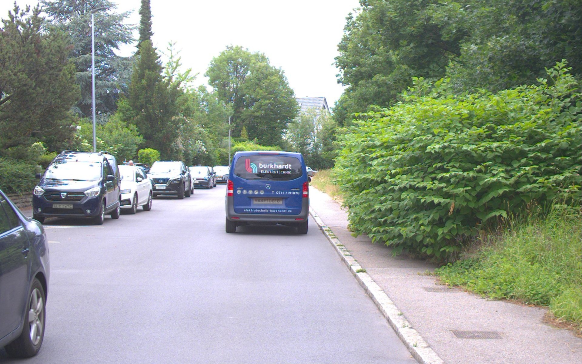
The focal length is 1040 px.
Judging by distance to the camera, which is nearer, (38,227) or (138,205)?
(38,227)

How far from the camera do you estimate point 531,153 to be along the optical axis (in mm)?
14013

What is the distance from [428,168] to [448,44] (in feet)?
47.0

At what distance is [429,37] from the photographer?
27.6m

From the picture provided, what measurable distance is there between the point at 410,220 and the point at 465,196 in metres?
2.15

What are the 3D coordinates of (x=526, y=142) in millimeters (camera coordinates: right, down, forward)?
(3167, -473, 13871)

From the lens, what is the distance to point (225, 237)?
22046 millimetres

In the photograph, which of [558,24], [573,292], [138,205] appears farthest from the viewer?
[138,205]

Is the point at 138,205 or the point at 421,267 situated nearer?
the point at 421,267

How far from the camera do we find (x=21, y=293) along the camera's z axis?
24.4 feet

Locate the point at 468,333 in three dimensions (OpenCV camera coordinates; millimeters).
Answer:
(1607, 1380, 9288)

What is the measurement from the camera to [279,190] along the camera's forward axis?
72.9 feet

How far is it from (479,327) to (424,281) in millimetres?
3823

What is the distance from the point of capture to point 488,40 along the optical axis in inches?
912

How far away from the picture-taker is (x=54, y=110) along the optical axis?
36.1 metres

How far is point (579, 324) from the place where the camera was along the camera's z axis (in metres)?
9.38

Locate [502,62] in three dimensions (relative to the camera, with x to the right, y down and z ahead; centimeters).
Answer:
(412, -222, 2007)

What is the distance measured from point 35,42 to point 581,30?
17218 mm

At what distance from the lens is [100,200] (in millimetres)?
25096

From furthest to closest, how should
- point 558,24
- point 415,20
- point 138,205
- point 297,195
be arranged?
point 138,205, point 415,20, point 297,195, point 558,24

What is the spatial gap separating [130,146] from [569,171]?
3881 centimetres

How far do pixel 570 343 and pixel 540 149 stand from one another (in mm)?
5719

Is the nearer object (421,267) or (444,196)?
(444,196)
